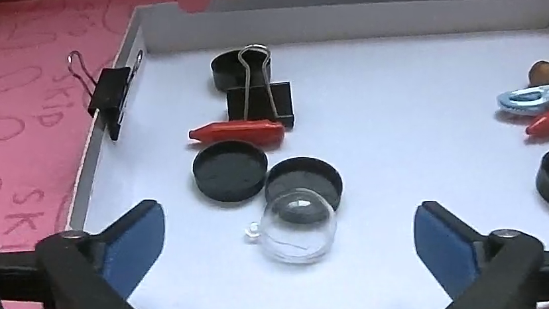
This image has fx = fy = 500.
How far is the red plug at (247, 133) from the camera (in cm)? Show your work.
True span ≈ 4.7 cm
Edge pixels: (189, 133), (285, 133)
Span in pixels = 285 − 189 = 96 px
Distance = focal length × true span / span in pixels = 500 × 4.7 / 96 = 24.5 cm
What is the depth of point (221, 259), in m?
0.187
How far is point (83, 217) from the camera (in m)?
0.172
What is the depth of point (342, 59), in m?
0.306
